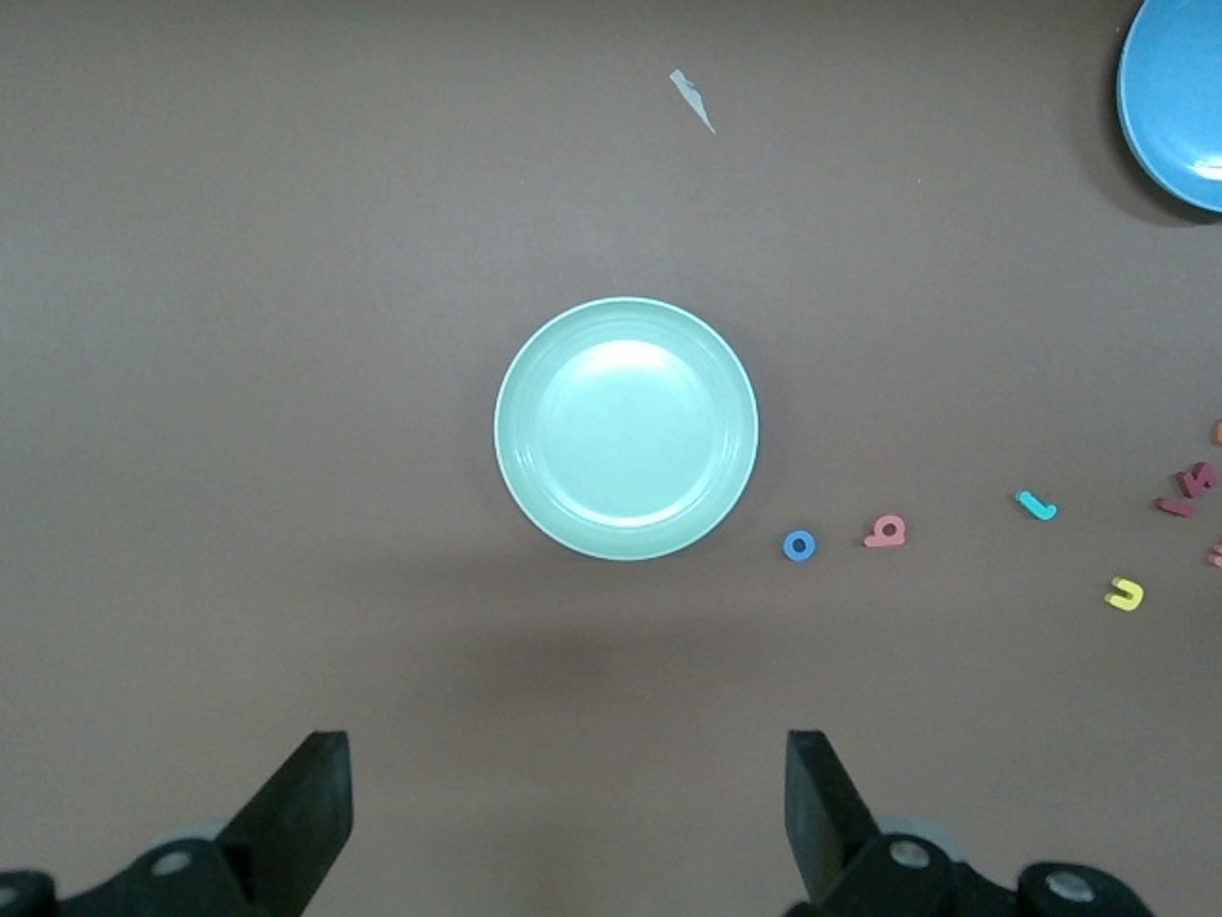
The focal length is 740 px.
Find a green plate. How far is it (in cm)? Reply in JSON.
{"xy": [629, 426], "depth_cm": 57.4}
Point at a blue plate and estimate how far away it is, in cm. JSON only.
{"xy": [1173, 96], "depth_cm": 55.3}
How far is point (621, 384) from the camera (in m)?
0.570
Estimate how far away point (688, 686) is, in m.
0.602
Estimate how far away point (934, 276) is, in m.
0.571
